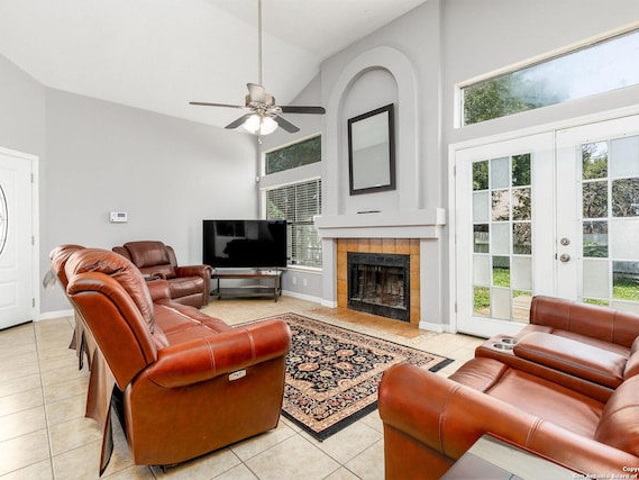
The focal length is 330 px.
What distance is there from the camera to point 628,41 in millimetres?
2714

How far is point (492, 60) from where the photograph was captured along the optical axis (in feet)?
11.1

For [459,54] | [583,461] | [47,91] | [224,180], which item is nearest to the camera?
[583,461]

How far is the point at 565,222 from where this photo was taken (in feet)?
9.78

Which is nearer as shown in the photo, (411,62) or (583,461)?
(583,461)

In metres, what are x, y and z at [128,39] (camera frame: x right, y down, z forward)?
(-2.39, -2.50, 4.00)

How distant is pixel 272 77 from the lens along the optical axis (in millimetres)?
5138

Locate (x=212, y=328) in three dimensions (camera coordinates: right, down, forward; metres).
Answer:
(-0.75, 0.62, 2.25)

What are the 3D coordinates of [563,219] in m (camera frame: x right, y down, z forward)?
(2.19, -0.18, 2.99)

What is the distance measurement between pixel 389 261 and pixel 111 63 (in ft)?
14.7

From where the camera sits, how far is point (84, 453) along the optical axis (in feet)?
5.47

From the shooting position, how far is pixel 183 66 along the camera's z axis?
180 inches

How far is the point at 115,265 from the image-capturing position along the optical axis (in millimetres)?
1530

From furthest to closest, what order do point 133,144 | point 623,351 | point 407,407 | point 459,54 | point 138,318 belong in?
point 133,144 > point 459,54 > point 623,351 > point 138,318 > point 407,407

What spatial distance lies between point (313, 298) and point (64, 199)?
3.88 meters

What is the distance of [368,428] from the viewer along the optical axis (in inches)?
74.6

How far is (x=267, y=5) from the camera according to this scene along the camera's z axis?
376cm

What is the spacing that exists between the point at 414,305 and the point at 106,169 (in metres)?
4.79

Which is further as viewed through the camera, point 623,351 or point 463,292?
point 463,292

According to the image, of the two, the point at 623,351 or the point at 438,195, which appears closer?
the point at 623,351

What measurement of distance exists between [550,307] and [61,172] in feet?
18.8

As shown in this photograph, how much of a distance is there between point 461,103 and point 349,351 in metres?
2.95

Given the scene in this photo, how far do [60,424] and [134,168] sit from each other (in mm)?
4070
